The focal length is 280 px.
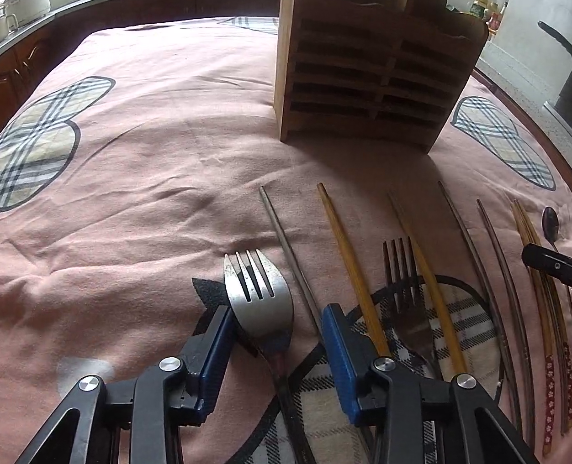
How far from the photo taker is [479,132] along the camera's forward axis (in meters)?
0.288

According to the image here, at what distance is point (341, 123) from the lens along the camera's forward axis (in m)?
0.203

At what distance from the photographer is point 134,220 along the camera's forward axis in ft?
0.480

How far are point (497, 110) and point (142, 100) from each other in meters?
0.514

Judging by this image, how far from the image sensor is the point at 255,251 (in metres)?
0.146

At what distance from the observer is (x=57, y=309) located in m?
0.107

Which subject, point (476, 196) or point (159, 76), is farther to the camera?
point (159, 76)

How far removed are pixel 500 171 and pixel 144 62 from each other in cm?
44.5

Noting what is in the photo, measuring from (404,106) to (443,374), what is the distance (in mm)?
188

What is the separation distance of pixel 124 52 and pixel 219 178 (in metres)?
0.332

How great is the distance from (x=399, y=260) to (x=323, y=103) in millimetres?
120

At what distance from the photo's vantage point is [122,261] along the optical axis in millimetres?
129

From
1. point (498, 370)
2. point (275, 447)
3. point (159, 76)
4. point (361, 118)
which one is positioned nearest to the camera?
point (275, 447)

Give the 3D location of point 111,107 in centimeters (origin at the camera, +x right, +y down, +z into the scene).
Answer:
(-16.4, -12.0, 21.1)

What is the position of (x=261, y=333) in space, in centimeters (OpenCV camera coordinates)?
(-1.0, 4.4, 11.5)

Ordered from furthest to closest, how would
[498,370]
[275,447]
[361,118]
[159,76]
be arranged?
1. [159,76]
2. [361,118]
3. [498,370]
4. [275,447]

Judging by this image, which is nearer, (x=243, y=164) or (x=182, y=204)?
(x=182, y=204)

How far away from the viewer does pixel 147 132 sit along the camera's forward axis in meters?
0.193

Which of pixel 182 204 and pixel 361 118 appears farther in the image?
pixel 361 118

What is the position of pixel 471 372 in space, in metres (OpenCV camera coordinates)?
(0.108, 0.080, 0.122)

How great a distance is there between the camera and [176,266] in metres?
0.133

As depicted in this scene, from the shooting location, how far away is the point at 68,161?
0.553 feet

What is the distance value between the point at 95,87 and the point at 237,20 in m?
0.333
